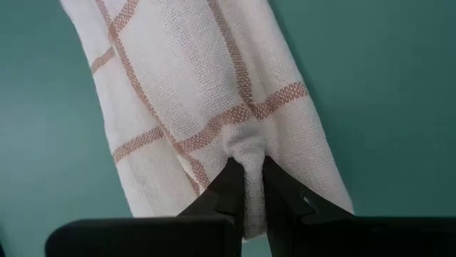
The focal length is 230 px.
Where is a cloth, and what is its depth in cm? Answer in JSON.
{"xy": [206, 101], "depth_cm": 10.0}
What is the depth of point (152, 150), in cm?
12.3
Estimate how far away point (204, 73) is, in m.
0.10
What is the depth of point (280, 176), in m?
0.08
